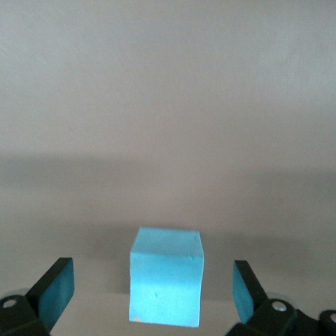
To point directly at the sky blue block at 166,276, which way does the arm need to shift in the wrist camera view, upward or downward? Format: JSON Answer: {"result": "down"}
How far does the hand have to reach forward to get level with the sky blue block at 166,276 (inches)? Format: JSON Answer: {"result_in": 1.7}
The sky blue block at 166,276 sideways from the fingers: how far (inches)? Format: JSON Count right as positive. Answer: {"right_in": 0.3}
